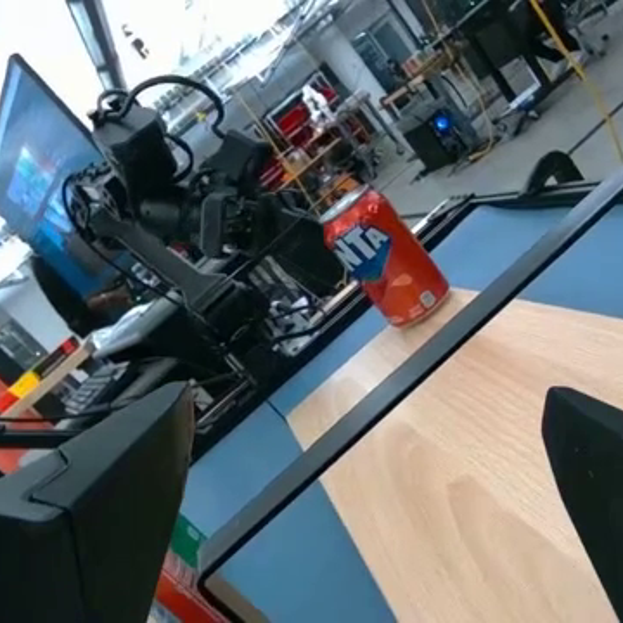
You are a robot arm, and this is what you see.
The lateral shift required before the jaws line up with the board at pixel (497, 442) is 7.2 cm right.
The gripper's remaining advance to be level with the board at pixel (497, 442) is 14.3 cm.
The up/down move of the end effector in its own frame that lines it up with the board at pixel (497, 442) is 10.3 cm down.
